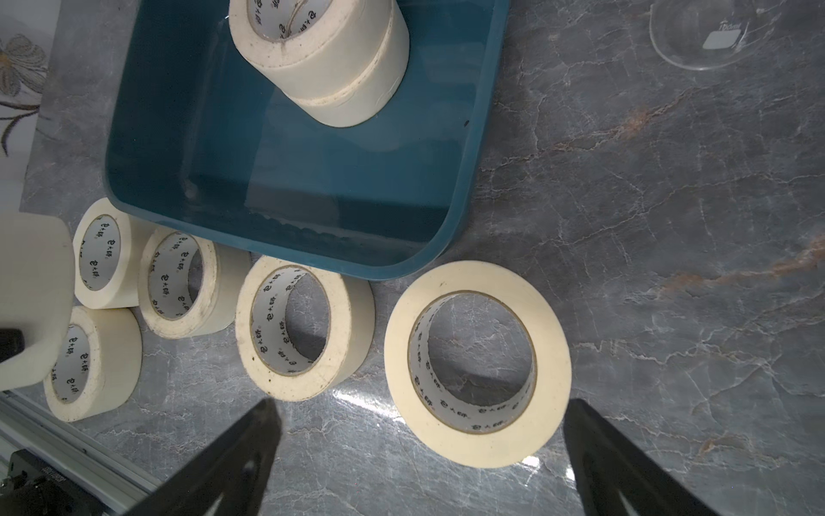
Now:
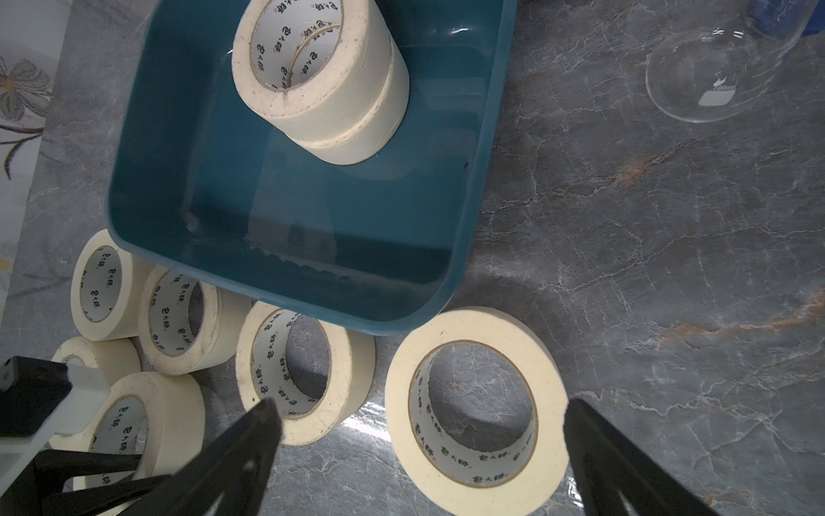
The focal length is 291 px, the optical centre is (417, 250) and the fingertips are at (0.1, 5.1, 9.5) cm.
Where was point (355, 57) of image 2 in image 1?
[354, 3]
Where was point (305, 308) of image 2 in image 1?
[303, 257]
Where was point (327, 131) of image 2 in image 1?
[325, 86]
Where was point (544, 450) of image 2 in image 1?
[543, 394]
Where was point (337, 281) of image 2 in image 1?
[336, 242]
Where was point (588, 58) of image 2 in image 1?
[591, 10]
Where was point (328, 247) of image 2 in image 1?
[328, 210]
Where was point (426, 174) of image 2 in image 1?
[425, 134]
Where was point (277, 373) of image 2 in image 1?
[277, 335]
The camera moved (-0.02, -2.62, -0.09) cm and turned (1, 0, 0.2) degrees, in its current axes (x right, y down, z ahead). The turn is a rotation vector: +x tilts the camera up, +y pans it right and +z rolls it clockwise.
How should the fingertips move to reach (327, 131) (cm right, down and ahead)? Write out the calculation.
Same point in image 1: (325, 86)
Lens distortion: small, but non-square pixels can throw off triangulation
Depth by eye ~ 21.7 cm
Right of the camera ~ -6.8 cm
Down from the camera ~ -8.3 cm
Offset = (right, down, depth) - fingertips = (-6.8, -8.3, 21.7) - (0.1, 5.1, 9.5) = (-6.9, -13.4, 12.2) cm
Between the fingers? no
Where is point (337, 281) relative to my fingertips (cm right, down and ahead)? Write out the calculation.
Same point in image 1: (336, 242)
Lens distortion: small, but non-square pixels can throw off triangulation
Depth by eye ~ 25.5 cm
Right of the camera ~ -7.1 cm
Down from the camera ~ 2.5 cm
Offset = (right, down, depth) - fingertips = (-7.1, 2.5, 25.5) - (0.1, 5.1, 9.5) = (-7.2, -2.6, 16.0) cm
Between the fingers? no
